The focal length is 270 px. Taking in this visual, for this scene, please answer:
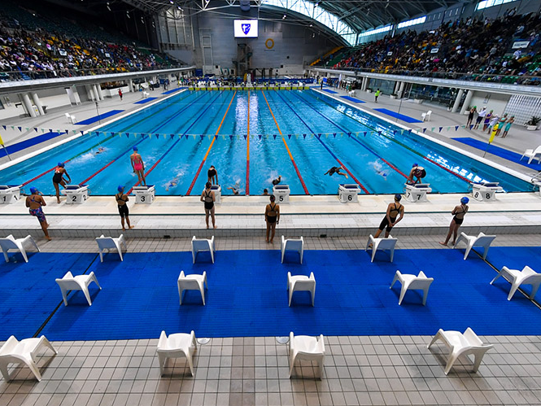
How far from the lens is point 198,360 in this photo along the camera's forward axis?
3478 millimetres

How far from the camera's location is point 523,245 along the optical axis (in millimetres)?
6299

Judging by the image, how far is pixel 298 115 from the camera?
21203 mm

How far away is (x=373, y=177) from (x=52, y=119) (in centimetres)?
1948

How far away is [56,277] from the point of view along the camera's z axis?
15.5 ft

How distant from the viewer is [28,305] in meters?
4.12

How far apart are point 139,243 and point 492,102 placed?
21.4 metres

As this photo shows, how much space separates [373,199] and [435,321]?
13.5 feet

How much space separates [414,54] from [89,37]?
35072 mm

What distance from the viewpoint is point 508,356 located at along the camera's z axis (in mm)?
3825

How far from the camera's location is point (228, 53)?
51.2m

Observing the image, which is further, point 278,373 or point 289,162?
point 289,162

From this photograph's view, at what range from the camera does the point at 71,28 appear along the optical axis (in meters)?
28.9

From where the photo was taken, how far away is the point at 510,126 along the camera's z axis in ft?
49.6

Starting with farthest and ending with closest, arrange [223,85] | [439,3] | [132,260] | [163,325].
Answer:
1. [223,85]
2. [439,3]
3. [132,260]
4. [163,325]

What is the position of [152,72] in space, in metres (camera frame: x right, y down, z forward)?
(-14.58, -16.00, 32.66)

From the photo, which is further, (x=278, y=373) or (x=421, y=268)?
(x=421, y=268)

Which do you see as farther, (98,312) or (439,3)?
(439,3)

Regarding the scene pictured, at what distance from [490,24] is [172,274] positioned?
29823mm

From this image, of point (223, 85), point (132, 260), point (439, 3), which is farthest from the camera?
point (223, 85)

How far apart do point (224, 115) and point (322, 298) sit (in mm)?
18416

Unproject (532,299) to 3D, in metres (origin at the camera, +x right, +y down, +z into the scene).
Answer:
(4.37, 1.62, 4.82)

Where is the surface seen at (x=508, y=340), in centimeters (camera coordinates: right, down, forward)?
(339, 199, 407)
